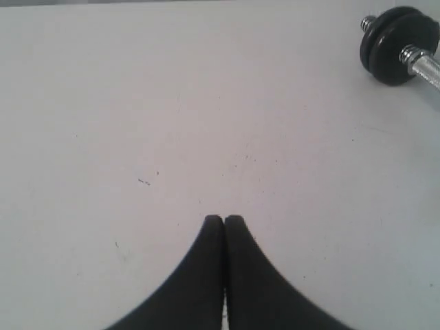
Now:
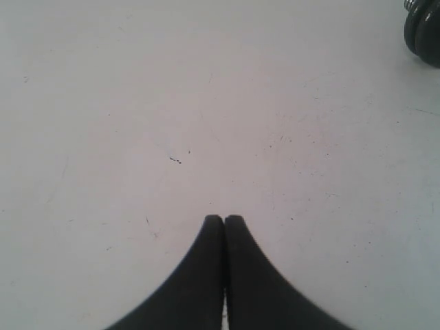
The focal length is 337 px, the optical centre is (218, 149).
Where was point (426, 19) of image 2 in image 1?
[379, 44]
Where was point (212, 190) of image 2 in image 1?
[179, 212]
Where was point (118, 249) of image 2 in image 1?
[88, 274]
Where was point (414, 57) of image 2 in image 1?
[369, 75]
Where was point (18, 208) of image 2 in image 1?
out of view
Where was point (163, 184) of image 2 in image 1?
[132, 207]
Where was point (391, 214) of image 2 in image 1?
[344, 230]
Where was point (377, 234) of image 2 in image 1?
[331, 250]
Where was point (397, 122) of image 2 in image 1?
[352, 140]
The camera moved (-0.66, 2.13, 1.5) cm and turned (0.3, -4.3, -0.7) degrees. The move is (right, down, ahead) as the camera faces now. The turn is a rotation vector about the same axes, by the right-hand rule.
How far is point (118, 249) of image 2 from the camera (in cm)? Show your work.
Match in image 1: (88, 274)
Lens distortion: small
With the camera's turn undone = (88, 274) rotated by (-0.3, 4.3, 0.7) degrees = (115, 271)
Parallax in y = 271 − 249 = 22 px
Pixels from centre = 271 − 149 = 122 px
Depth = (focal length × move down − pixels from centre × move ahead) ÷ parallax = (337 × 2.13 − 122 × 1.5) ÷ 22 = (717.81 − 183) ÷ 22 = 534.81 ÷ 22 = 24.3 cm
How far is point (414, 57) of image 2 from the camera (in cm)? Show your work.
Match in image 1: (369, 75)
Lens distortion: small
With the camera's turn undone = (369, 75) rotated by (-0.3, 4.3, 0.7) degrees = (401, 76)
Parallax in y = 76 − 57 = 19 px
Pixels from centre = 76 − 149 = -73 px
Depth = (focal length × move down − pixels from centre × move ahead) ÷ parallax = (337 × 2.13 − (-73) × 1.5) ÷ 19 = (717.81 − (-109.5)) ÷ 19 = 827.31 ÷ 19 = 43.5 cm
